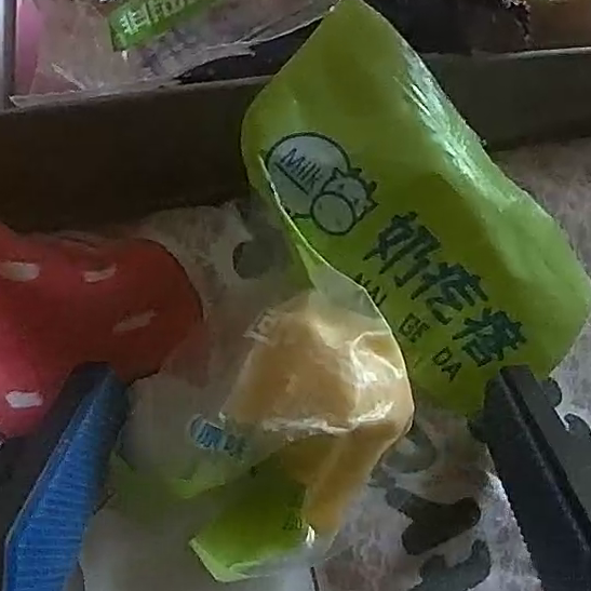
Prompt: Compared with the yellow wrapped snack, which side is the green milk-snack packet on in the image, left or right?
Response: right

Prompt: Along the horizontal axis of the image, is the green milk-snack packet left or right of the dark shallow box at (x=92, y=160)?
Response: right

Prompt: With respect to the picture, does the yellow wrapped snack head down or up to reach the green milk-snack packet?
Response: up

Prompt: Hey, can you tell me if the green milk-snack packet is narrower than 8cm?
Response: yes

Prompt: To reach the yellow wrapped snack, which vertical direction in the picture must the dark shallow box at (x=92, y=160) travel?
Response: down

